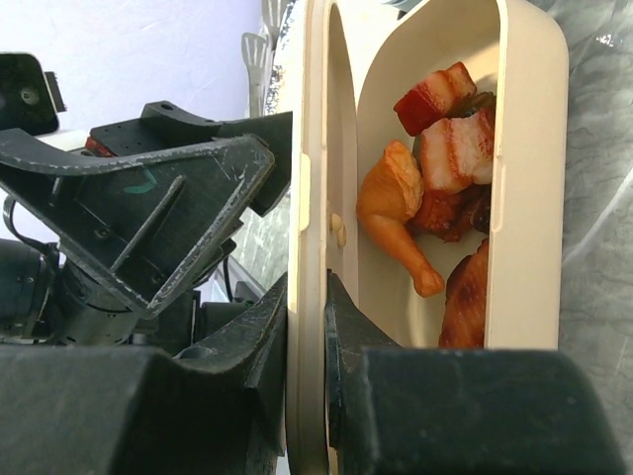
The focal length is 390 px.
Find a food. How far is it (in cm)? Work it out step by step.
Position in the image: (440, 93)
Edges: (423, 80), (446, 115)
Span in pixels = sqrt((446 - 423)**2 + (115 - 80)**2) = 42 px
Real span ~ 1.6 cm
Depth = focal length * real span / span in pixels = 390 * 1.6 / 42 = 14.9 cm
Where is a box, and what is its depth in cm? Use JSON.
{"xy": [510, 47], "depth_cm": 11.5}
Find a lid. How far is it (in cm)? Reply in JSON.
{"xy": [323, 128], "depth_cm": 11.9}
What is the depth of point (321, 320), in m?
0.10
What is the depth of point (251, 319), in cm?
9.8
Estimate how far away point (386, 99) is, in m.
0.20
